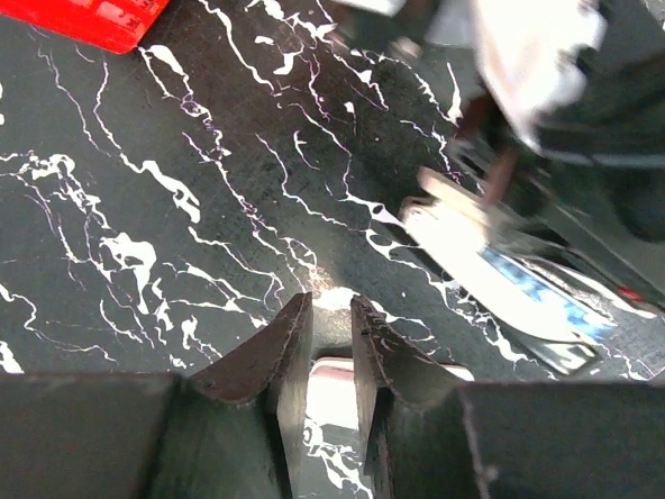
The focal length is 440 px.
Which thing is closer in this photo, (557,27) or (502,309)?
(557,27)

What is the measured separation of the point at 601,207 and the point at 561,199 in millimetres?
15

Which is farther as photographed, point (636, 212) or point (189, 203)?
point (189, 203)

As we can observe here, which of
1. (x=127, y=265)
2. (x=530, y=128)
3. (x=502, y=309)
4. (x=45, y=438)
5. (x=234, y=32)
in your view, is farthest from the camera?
(x=127, y=265)

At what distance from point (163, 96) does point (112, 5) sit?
0.207 ft

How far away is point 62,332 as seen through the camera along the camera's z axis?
307mm

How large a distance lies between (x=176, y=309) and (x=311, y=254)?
10.0cm

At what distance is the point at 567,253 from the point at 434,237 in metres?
0.098

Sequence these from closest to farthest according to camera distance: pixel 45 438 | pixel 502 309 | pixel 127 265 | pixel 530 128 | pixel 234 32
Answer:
pixel 45 438 < pixel 530 128 < pixel 502 309 < pixel 234 32 < pixel 127 265

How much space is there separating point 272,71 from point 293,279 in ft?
0.436

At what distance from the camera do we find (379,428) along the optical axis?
7.4cm

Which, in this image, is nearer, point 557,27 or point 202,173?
point 557,27

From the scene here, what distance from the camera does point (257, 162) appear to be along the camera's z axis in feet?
0.925

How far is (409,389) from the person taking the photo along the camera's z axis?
7.2cm

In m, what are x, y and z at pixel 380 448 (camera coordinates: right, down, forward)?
(0.008, 0.033, 0.072)

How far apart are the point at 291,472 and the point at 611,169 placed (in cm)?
11.2

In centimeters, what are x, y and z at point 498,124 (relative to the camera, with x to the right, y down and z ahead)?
(4.8, -3.6, 12.6)

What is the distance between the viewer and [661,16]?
0.827ft

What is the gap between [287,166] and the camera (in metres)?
0.281

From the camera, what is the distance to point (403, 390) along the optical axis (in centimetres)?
7.1

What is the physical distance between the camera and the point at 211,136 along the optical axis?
0.283 metres

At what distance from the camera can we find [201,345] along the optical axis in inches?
11.79

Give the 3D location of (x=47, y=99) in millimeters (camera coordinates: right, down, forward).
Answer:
(-189, -100, 289)
